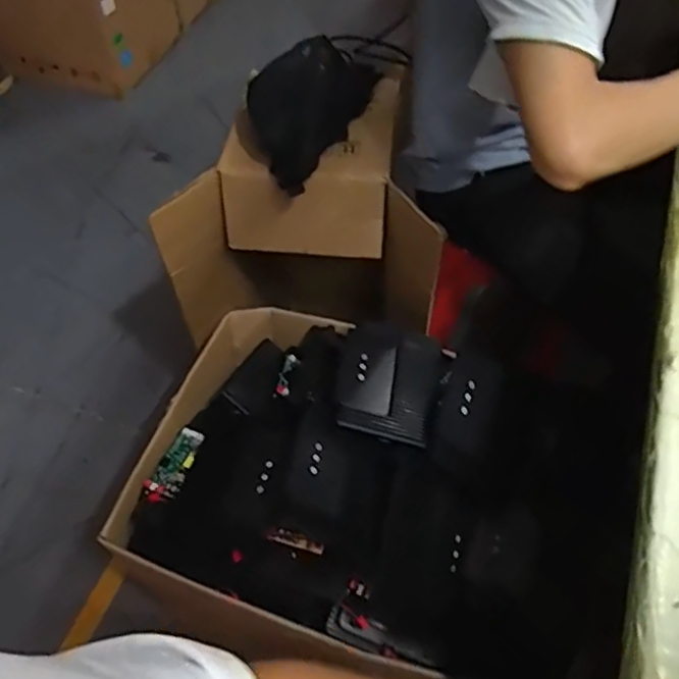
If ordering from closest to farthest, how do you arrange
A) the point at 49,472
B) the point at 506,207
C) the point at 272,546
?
1. the point at 272,546
2. the point at 506,207
3. the point at 49,472

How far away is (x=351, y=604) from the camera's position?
0.759m

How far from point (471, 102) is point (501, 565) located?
596 millimetres

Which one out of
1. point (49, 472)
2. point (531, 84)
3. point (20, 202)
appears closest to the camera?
point (531, 84)

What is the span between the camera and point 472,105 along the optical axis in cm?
86.5

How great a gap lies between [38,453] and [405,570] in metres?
0.900

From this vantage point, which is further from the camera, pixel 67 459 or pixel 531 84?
pixel 67 459

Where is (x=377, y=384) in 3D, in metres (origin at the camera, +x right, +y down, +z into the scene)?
(0.050, 0.059, 0.836)

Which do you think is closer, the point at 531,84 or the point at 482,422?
the point at 531,84

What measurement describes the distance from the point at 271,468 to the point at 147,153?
143.4 cm

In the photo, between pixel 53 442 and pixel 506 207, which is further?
pixel 53 442

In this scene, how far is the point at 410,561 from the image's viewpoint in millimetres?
757

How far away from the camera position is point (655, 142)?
2.158ft

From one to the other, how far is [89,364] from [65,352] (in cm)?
7.5

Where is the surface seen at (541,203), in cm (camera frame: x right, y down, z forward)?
(28.7, -19.3, 90.4)

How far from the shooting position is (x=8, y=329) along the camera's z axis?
6.247 feet

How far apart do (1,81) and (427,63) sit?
1.910 meters

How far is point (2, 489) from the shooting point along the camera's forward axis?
1276 millimetres

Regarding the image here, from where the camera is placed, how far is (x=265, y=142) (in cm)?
94.7

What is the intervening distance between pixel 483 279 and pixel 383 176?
0.247 metres

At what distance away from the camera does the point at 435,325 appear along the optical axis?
44.47 inches

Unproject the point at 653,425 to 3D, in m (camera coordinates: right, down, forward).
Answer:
(0.241, 0.066, 0.491)

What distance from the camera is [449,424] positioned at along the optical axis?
2.590 ft
